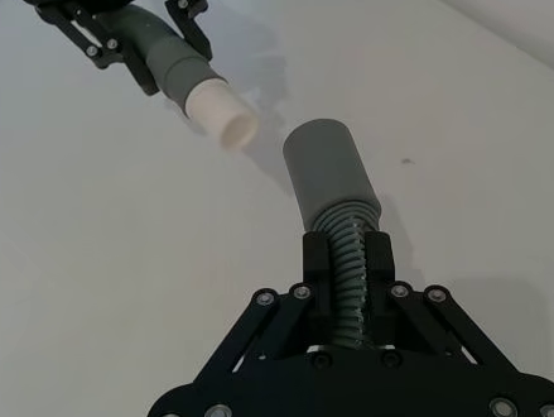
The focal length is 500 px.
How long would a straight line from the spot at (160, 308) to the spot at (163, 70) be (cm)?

12.7

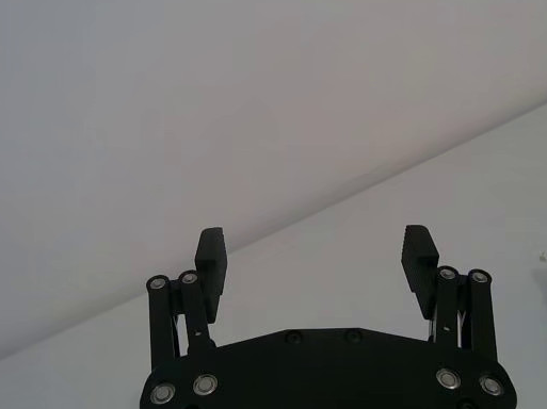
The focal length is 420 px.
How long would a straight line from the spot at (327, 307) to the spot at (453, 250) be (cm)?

10.9

